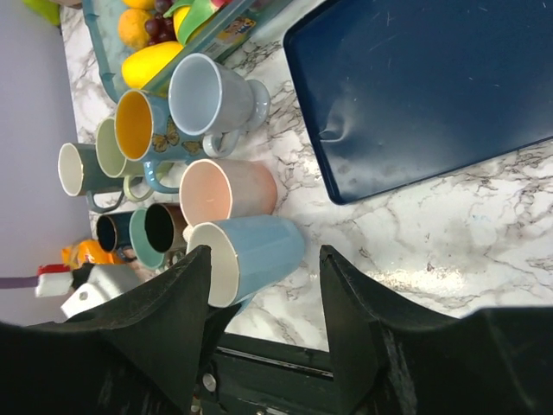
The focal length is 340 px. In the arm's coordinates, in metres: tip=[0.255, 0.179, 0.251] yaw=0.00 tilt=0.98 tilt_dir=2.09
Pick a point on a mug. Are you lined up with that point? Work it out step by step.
Mug: pixel (221, 103)
Where the gripper would land, going straight down: (413, 214)
Gap right in the image ≈ -0.166 m
Gap up in the image ≈ 0.116 m
Image right, in the arm's axes = (cos(yaw), sin(yaw)) = (cos(0.00), sin(0.00)) = (1.000, 0.000)
Image up, in the arm's axes = (-sin(yaw), cos(yaw)) = (0.000, 1.000)
Move = gap right × image right + gap up × image up = -0.166 × (1.000, 0.000) + 0.116 × (0.000, 1.000) = (-0.166, 0.116) m
Target = tip + move = (0.255, 0.179) + (-0.166, 0.116) = (0.089, 0.295) m
Distance to move = √((-0.166)² + 0.116²) = 0.203 m
Lined up (within 0.02 m)? 0.203 ≥ 0.02, so no
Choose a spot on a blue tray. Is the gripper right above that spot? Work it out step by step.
Blue tray: pixel (417, 90)
Where the gripper would land, going straight down: (413, 214)
Gap right in the image ≈ 0.005 m
Gap up in the image ≈ 0.120 m
Image right, in the arm's axes = (cos(yaw), sin(yaw)) = (cos(0.00), sin(0.00)) = (1.000, 0.000)
Image up, in the arm's axes = (-sin(yaw), cos(yaw)) = (0.000, 1.000)
Move = gap right × image right + gap up × image up = 0.005 × (1.000, 0.000) + 0.120 × (0.000, 1.000) = (0.005, 0.120) m
Target = tip + move = (0.255, 0.179) + (0.005, 0.120) = (0.260, 0.299) m
Distance to move = √(0.005² + 0.120²) = 0.120 m
Lined up (within 0.02 m)? 0.120 ≥ 0.02, so no
